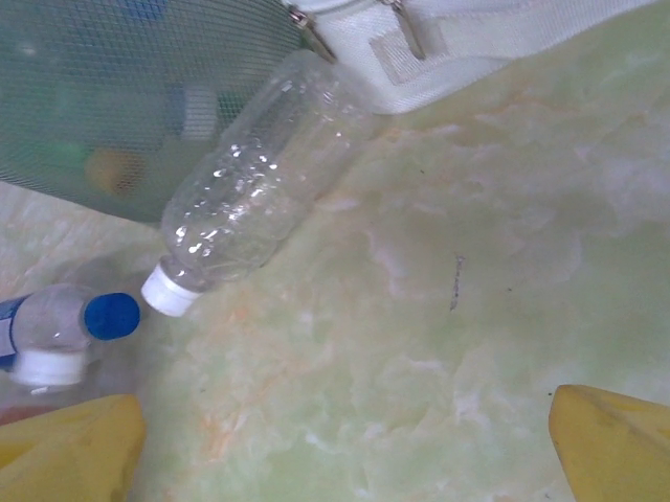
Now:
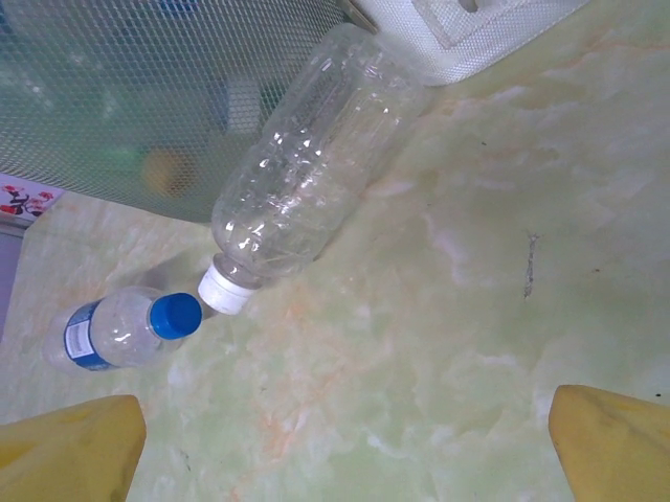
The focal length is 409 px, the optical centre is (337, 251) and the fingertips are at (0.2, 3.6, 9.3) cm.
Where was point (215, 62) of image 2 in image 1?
[175, 70]
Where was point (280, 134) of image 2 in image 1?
[237, 146]
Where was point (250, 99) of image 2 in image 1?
[208, 109]
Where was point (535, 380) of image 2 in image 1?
[455, 383]
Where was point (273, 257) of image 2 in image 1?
[223, 263]
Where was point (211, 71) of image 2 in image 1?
[171, 79]
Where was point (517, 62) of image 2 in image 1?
[454, 103]
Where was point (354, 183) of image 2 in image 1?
[304, 197]
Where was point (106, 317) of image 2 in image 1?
[32, 315]
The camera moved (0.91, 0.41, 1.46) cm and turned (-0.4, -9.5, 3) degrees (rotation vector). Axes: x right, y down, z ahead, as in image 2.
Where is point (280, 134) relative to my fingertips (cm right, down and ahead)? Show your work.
Match in image 1: (237, 146)
Lens distortion: small
Corrected for the turn = (237, 146) rotated by (0.4, 9.5, -3) degrees = (301, 149)
Shift in x = 301 - 280 = 21 px
Pixels from centre = 301 - 337 = -36 px
Depth = (focal length · move right - pixels from centre · move ahead) / shift = (409 · 0.91 - (-36) · 1.46) / 21 = (372.19 - (-52.56)) / 21 = 424.75 / 21 = 20.2 cm
Right of the camera = (x - centre x) · depth / focal length = (280 - 337) · 20.2 / 409 = -2.8 cm
Down from the camera = (y - centre y) · depth / focal length = (134 - 251) · 20.2 / 409 = -5.8 cm
From the fingertips = (right, down, depth) - fingertips = (-2.8, -5.8, 20.2) - (0.2, 3.6, 9.3) = (-3.0, -9.4, 10.9) cm
Would the fingertips close on that exact spot? no
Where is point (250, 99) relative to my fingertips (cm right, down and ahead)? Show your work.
Match in image 1: (208, 109)
Lens distortion: small
Corrected for the turn = (208, 109) rotated by (0.4, 9.5, -3) degrees = (272, 116)
Shift in x = 272 - 250 = 22 px
Pixels from centre = 272 - 337 = -65 px
Depth = (focal length · move right - pixels from centre · move ahead) / shift = (409 · 0.91 - (-65) · 1.46) / 22 = (372.19 - (-94.9)) / 22 = 467.09 / 22 = 21.2 cm
Right of the camera = (x - centre x) · depth / focal length = (250 - 337) · 21.2 / 409 = -4.5 cm
Down from the camera = (y - centre y) · depth / focal length = (99 - 251) · 21.2 / 409 = -7.9 cm
From the fingertips = (right, down, depth) - fingertips = (-4.5, -7.9, 21.2) - (0.2, 3.6, 9.3) = (-4.7, -11.5, 11.9) cm
Would the fingertips close on that exact spot? no
